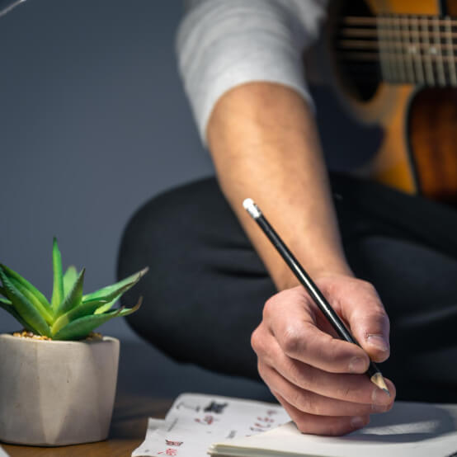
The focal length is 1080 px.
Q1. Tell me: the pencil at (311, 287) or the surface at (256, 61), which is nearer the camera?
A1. The pencil at (311, 287).

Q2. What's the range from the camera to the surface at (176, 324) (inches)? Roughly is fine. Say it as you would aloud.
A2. Thirty-eight inches.

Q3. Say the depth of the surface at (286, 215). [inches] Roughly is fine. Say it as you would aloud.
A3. Thirty-five inches.

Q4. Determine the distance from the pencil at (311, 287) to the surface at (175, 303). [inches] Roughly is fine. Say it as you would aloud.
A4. Eleven inches.

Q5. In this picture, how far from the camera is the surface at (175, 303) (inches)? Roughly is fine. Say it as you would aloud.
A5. Thirty-eight inches.

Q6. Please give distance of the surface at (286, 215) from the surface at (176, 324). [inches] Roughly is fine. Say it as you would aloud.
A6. Seven inches.

